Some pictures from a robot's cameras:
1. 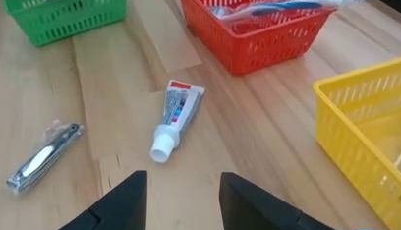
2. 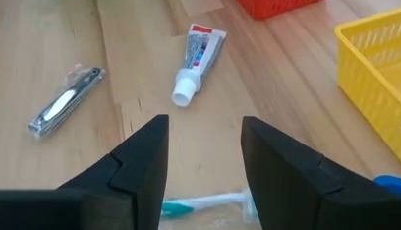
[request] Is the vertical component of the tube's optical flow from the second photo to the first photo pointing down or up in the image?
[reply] down
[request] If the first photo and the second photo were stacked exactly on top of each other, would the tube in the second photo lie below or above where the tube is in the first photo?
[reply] above
